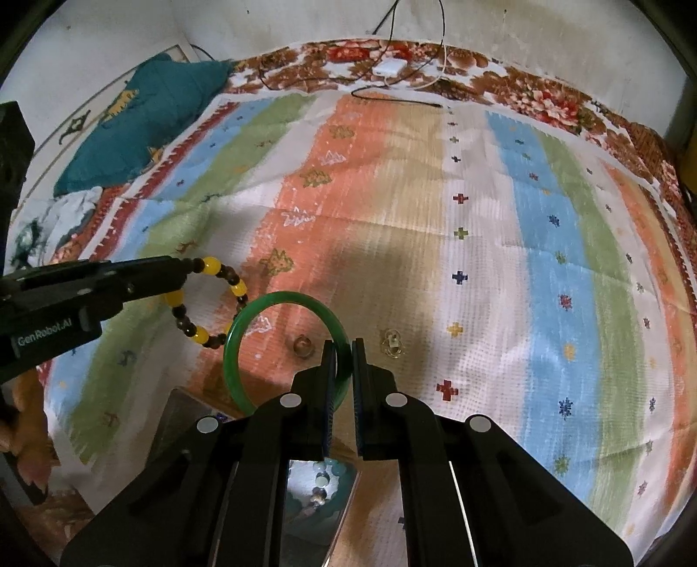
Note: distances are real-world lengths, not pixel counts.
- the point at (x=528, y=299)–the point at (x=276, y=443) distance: 27 centimeters.
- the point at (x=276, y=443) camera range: 6 centimeters.
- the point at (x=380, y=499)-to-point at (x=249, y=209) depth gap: 17 centimeters.
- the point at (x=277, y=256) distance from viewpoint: 29 centimeters.
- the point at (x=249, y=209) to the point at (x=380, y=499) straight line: 35 centimeters.
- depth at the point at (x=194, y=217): 33 centimeters.
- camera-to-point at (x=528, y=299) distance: 23 centimeters.
